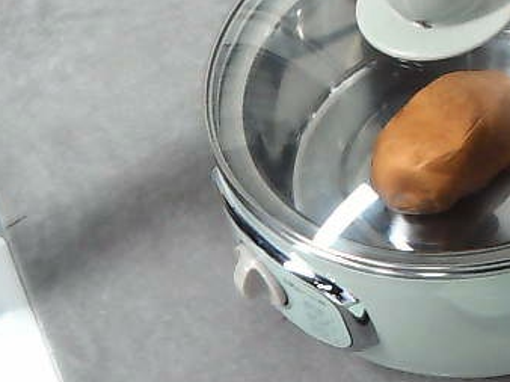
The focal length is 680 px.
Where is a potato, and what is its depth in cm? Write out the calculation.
Position in the image: (459, 130)
Edge pixels: (415, 94), (481, 187)
Apparent size = sqrt((481 - 415)**2 + (187 - 94)**2) = 114 px
Physical size ~ 6.1 cm
Depth = focal length * physical size / apparent size = 680 * 6.1 / 114 = 36.4 cm
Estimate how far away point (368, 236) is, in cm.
39.7
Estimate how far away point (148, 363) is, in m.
0.442
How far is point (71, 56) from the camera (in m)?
0.619
